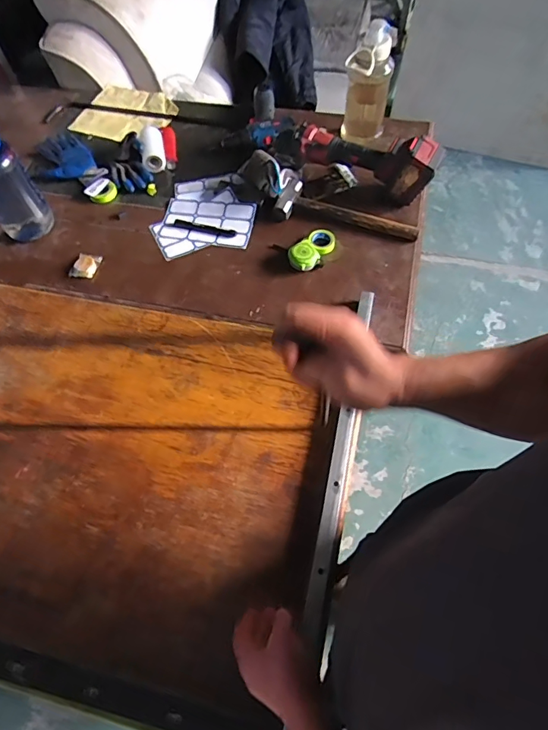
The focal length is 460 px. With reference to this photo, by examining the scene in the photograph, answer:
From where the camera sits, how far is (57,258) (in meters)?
1.001

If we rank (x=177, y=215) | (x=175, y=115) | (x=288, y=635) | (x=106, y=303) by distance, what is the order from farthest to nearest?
(x=175, y=115)
(x=177, y=215)
(x=106, y=303)
(x=288, y=635)

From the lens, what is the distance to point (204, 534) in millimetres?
716

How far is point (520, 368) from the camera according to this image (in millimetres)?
446

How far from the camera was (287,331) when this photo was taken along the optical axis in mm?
420

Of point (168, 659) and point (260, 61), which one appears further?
point (260, 61)

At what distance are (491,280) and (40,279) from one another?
1619 millimetres

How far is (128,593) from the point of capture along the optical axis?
0.680 meters

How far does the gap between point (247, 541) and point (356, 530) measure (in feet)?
2.630

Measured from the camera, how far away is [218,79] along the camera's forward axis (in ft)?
5.405

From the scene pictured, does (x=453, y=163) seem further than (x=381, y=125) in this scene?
Yes

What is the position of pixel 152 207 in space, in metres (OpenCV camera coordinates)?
(-0.285, -0.368, 1.077)

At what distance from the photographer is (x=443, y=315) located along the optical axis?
5.646 ft

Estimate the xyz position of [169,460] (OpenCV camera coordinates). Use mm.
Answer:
(-179, 163, 776)

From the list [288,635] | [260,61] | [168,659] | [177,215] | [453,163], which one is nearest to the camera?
[288,635]

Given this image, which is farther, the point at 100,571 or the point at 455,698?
the point at 100,571

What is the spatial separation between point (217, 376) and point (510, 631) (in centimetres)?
61.2

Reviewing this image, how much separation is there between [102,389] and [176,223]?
0.430 metres

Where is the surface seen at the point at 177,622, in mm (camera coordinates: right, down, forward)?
(-142, 377, 663)

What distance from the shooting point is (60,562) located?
2.297 feet

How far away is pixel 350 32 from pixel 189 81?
2.634ft

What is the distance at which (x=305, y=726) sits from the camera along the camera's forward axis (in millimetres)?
452

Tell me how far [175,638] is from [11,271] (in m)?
0.813
